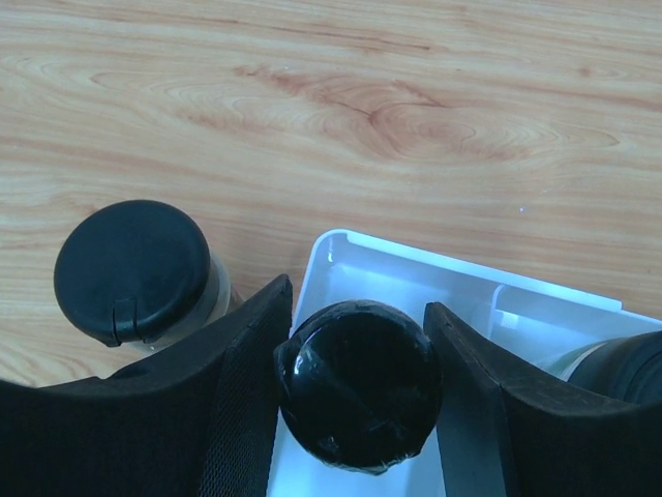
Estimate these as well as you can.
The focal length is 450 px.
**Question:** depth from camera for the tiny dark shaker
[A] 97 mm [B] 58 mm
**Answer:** [A]

